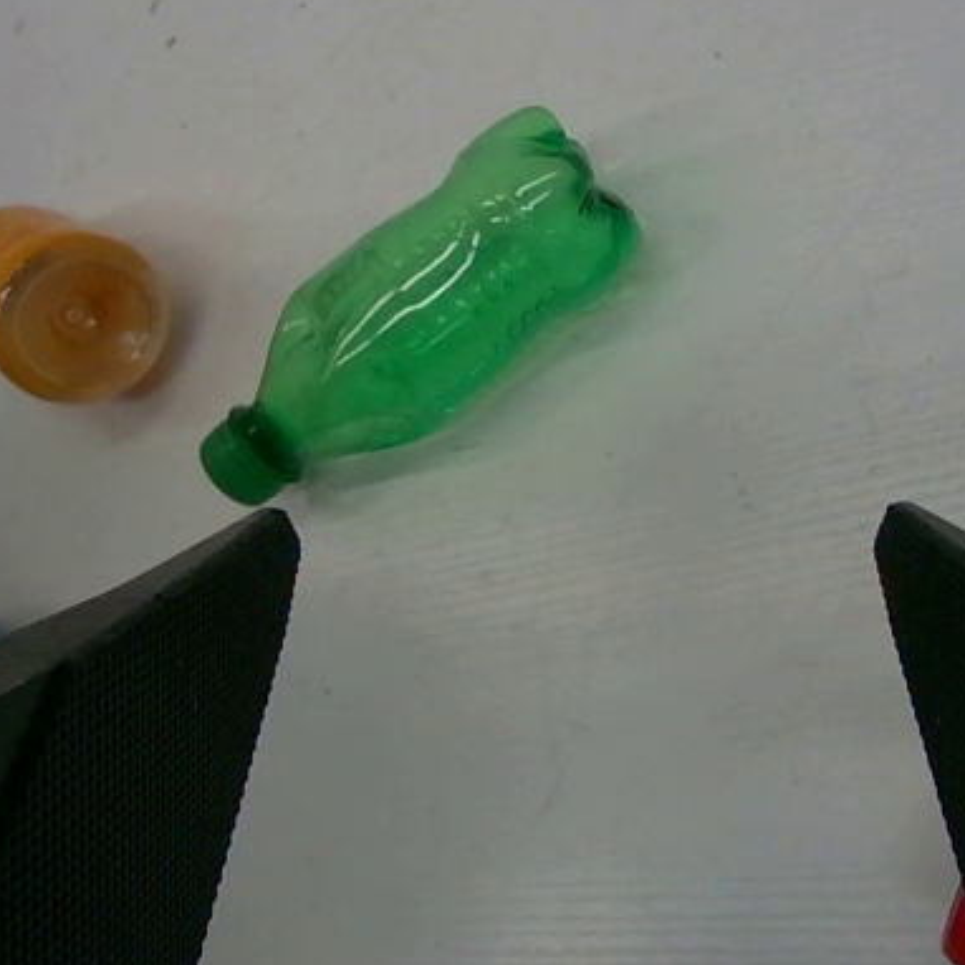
Suppose a light puff of air blows the small orange bottle at 54,301 slightly toward the camera's right. Do the small orange bottle at 54,301 and the green bottle at 443,304 end up closer together or further apart?
[A] closer together
[B] further apart
Answer: A
If this image is rotated 90 degrees clockwise, would the small orange bottle at 54,301 end up below or above the gripper?
[A] above
[B] below
Answer: A
